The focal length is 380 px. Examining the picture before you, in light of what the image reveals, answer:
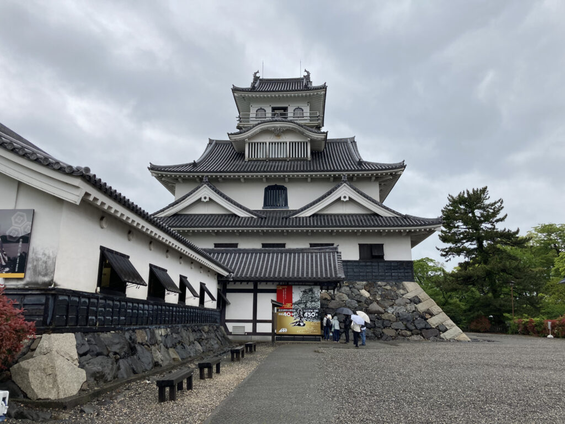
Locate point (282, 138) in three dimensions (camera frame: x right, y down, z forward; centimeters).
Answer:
(2, -561, 2880)

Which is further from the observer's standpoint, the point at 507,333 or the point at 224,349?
the point at 507,333

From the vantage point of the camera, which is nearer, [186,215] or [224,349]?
[224,349]

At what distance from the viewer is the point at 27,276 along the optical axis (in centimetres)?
636

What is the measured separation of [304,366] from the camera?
10219mm

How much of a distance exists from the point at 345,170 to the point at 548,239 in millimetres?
29843

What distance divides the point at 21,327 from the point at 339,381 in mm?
5915

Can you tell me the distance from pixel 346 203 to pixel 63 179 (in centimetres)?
1941

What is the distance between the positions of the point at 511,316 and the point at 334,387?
28789mm

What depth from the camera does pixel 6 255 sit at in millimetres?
6492

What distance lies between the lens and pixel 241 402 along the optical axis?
6098 millimetres

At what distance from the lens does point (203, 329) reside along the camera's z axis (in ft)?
46.4

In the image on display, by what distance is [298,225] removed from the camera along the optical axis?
22.3 meters

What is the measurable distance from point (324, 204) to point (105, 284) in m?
15.3

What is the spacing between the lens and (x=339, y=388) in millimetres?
7262

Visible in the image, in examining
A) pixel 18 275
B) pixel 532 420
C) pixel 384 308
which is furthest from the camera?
pixel 384 308

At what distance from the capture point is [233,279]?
17.9 meters

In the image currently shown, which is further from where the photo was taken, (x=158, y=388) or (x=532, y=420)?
(x=158, y=388)

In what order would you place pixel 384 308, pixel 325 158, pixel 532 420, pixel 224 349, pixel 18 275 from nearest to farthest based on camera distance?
pixel 532 420 < pixel 18 275 < pixel 224 349 < pixel 384 308 < pixel 325 158

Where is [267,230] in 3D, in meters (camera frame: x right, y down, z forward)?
(-0.90, 1.10, 22.50)

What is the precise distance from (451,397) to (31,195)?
814cm

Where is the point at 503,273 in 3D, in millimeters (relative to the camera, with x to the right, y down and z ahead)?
(18184, 5062, 31125)

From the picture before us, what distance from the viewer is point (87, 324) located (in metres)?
6.94
